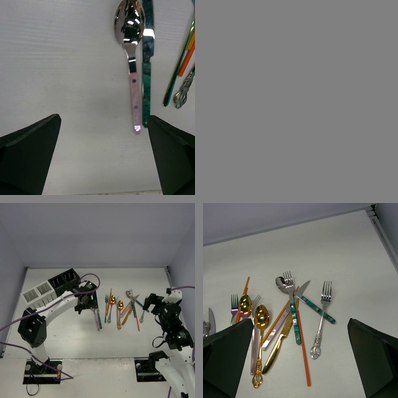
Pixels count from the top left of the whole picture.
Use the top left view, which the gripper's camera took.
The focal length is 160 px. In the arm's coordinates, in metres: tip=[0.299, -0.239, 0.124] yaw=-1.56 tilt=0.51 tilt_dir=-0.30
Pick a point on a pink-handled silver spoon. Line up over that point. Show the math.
Pink-handled silver spoon: pixel (134, 86)
Going straight down, the gripper lands at: (95, 84)
Offset right in the picture ≈ 0.059 m
Offset up in the picture ≈ -0.003 m
Picture right, in the arm's axes = (cos(yaw), sin(yaw)) = (cos(-1.56), sin(-1.56)) = (0.011, -1.000)
Picture up, in the arm's axes = (-sin(yaw), cos(yaw)) = (1.000, 0.011)
Move = offset right × picture right + offset up × picture up = 0.059 × (0.011, -1.000) + (-0.003) × (1.000, 0.011) = (-0.002, -0.059) m
New position = tip + move = (0.299, -0.239) + (-0.002, -0.059) = (0.297, -0.298) m
Distance to move = √((-0.002)² + (-0.059)²) = 0.059 m
Already lined up (within 0.02 m)? 0.059 ≥ 0.02, so no
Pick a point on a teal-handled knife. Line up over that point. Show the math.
Teal-handled knife: pixel (146, 89)
Going straight down, the gripper lands at: (95, 84)
Offset right in the picture ≈ 0.078 m
Offset up in the picture ≈ -0.009 m
Picture right, in the arm's axes = (cos(yaw), sin(yaw)) = (cos(-1.56), sin(-1.56)) = (0.011, -1.000)
Picture up, in the arm's axes = (-sin(yaw), cos(yaw)) = (1.000, 0.011)
Move = offset right × picture right + offset up × picture up = 0.078 × (0.011, -1.000) + (-0.009) × (1.000, 0.011) = (-0.008, -0.078) m
New position = tip + move = (0.299, -0.239) + (-0.008, -0.078) = (0.291, -0.317) m
Distance to move = √((-0.008)² + (-0.078)²) = 0.078 m
Already lined up (within 0.02 m)? 0.078 ≥ 0.02, so no
